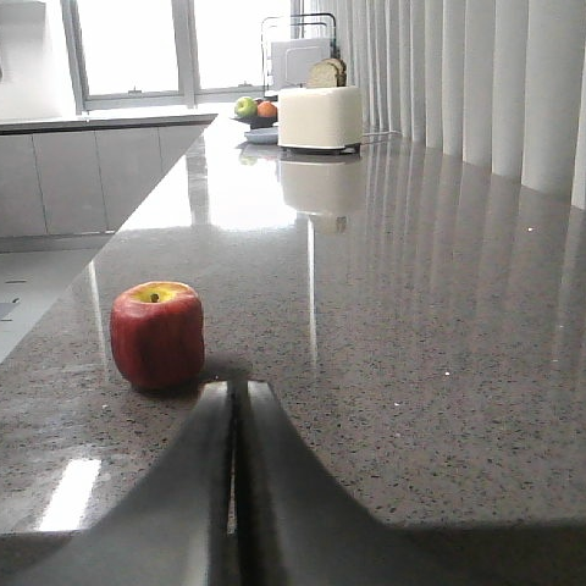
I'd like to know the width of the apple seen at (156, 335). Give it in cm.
Best guess: 6.4 centimeters.
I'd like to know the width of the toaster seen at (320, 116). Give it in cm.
Best guess: 16.1 centimeters.
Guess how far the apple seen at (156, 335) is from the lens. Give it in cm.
40.4 centimeters, roughly.
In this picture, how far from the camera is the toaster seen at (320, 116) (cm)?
Depth: 163.7 centimeters.
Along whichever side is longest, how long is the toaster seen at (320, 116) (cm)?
Somewhere around 23.2 centimeters.
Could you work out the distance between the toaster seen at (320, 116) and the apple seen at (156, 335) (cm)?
About 134.6 centimeters, straight-line.
